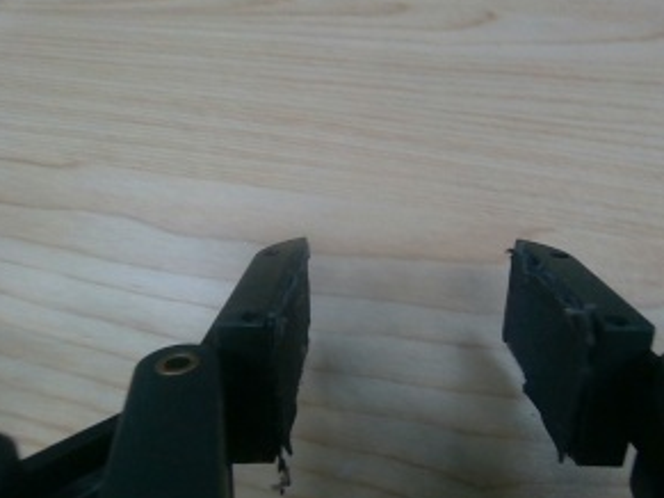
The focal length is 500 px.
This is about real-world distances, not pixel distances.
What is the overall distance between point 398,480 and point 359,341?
3.1 cm

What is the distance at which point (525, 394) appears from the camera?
100mm

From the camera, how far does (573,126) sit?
5.86 inches

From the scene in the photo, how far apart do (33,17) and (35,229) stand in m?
0.105

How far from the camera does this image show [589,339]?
67 mm

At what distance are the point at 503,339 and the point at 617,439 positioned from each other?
43 mm

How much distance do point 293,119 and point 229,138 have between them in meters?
0.021

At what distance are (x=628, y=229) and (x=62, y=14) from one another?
212 mm

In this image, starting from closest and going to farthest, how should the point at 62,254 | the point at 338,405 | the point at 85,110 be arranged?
1. the point at 338,405
2. the point at 62,254
3. the point at 85,110

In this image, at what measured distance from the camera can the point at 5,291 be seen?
131 millimetres

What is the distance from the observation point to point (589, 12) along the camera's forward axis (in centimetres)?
18.0

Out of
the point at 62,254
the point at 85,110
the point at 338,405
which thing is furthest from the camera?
the point at 85,110

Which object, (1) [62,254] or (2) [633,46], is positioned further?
(2) [633,46]

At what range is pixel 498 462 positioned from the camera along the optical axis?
10.0 centimetres

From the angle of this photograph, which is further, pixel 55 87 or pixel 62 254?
pixel 55 87

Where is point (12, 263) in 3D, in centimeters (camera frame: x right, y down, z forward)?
(-8.4, 0.4, 13.5)

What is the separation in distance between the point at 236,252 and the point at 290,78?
0.070 meters

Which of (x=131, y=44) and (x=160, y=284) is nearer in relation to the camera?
(x=160, y=284)

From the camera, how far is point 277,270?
87 millimetres

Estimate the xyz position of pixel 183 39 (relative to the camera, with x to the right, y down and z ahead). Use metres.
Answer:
(-0.053, -0.075, 0.183)

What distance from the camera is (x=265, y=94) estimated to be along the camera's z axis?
0.165m

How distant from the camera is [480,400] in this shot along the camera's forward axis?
10.7cm

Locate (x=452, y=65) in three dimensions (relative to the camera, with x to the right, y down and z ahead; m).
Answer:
(0.041, -0.063, 0.168)
